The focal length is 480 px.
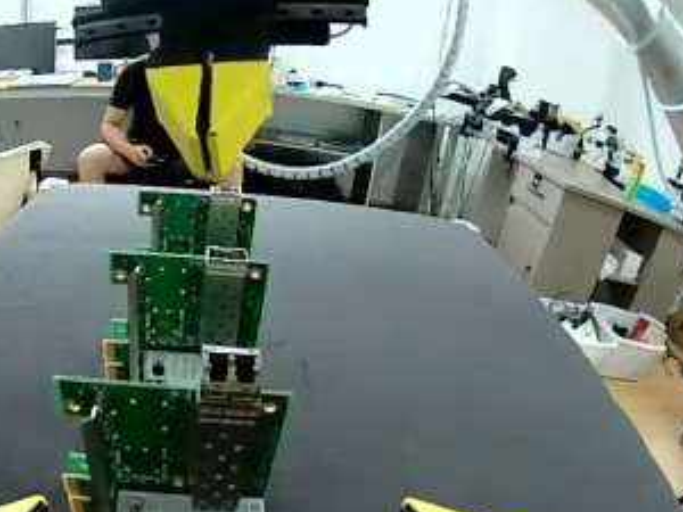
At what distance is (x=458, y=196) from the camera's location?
2.718 meters

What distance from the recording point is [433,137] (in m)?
2.869

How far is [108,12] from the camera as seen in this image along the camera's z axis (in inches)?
7.50

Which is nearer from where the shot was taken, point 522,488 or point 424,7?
point 522,488

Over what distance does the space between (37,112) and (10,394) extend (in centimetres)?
292.2

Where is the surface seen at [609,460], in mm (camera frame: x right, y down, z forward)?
(250, 163, 352)

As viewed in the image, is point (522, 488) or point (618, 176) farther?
point (618, 176)

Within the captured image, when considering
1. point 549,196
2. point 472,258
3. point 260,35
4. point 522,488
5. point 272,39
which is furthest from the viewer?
point 549,196

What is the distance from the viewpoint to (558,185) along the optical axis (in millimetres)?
1860

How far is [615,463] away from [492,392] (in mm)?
140

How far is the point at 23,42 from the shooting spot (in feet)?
7.617

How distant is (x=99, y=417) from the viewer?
0.109 metres

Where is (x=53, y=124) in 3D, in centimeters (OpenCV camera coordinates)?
(-172.3, -90.0, 252.7)

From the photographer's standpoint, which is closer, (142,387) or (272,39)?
(142,387)

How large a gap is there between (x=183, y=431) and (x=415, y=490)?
0.714 feet

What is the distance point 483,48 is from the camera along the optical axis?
2.913m

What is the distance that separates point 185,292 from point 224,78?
0.087 m

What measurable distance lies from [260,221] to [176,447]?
1.681ft

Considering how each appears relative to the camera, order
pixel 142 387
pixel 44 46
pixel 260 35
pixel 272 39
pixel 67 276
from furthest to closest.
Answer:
pixel 44 46 → pixel 67 276 → pixel 272 39 → pixel 260 35 → pixel 142 387

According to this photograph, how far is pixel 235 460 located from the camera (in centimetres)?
11.4

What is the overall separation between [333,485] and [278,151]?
244.5 cm

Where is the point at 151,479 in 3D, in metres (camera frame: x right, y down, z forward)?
(-0.055, 0.067, 0.124)

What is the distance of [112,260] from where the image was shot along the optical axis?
174 millimetres
